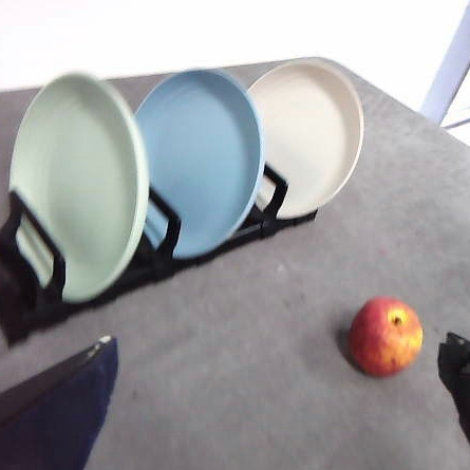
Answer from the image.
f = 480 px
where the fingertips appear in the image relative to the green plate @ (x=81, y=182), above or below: Below.
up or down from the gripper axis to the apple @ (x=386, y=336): Down.
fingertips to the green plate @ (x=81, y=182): 0.398 metres.
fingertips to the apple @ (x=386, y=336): 0.351 metres.
